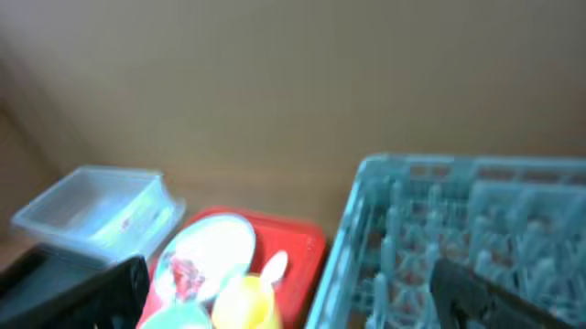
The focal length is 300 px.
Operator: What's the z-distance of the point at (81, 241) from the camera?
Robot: It's 54.0cm away.
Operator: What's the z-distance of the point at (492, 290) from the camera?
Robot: It's 7.0cm away.
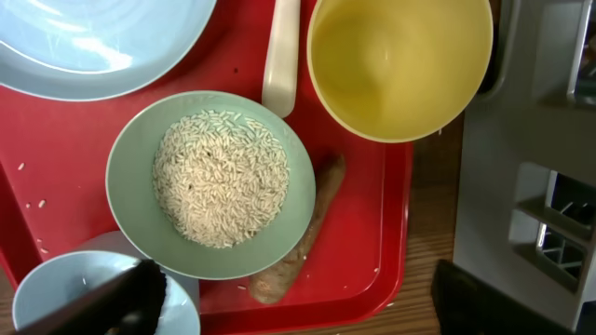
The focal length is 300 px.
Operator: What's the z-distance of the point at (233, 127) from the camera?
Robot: It's 20.0cm away.
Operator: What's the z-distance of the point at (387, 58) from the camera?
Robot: It's 19.5cm away.
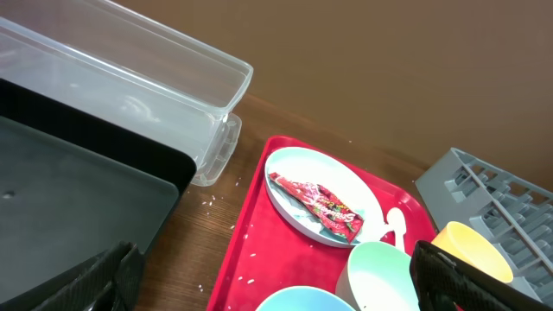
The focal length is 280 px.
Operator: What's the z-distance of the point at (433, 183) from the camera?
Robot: It's 54.3cm away.
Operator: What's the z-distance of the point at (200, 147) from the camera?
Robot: It's 38.5cm away.
